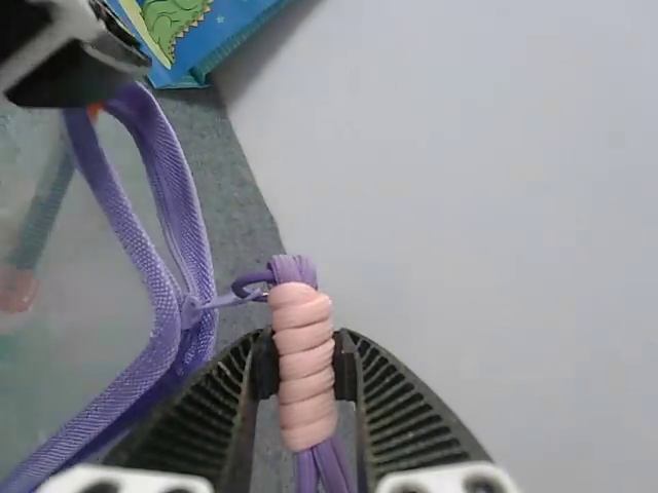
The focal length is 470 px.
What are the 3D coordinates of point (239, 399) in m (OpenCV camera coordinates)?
(-0.018, 0.034, 0.101)

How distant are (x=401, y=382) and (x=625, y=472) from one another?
14.12 inches

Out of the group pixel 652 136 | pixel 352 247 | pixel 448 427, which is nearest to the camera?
pixel 448 427

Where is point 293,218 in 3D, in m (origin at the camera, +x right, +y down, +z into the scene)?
(-0.033, -0.027, 0.501)

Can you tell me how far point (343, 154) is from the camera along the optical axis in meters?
0.45

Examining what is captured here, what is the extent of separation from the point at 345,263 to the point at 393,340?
0.293ft

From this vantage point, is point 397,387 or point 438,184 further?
point 438,184

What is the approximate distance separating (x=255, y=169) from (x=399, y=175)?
0.556 feet

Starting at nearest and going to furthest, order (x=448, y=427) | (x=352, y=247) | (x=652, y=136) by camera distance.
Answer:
(x=448, y=427)
(x=652, y=136)
(x=352, y=247)

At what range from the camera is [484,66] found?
1.229ft

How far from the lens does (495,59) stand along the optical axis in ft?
1.22

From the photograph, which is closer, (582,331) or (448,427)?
(448,427)

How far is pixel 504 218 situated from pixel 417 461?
33.9cm

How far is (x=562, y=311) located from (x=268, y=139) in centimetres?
32.3

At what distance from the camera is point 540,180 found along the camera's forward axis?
0.37m

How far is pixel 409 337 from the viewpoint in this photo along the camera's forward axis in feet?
1.47

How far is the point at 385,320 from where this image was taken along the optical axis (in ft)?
1.51

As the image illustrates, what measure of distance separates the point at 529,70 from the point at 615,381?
247 millimetres

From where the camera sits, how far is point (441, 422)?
0.09 meters

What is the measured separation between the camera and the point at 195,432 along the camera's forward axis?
89mm

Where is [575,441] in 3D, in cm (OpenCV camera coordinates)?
(19.8, 15.7, 37.0)

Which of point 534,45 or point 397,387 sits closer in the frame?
point 397,387

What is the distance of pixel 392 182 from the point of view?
43.0 cm
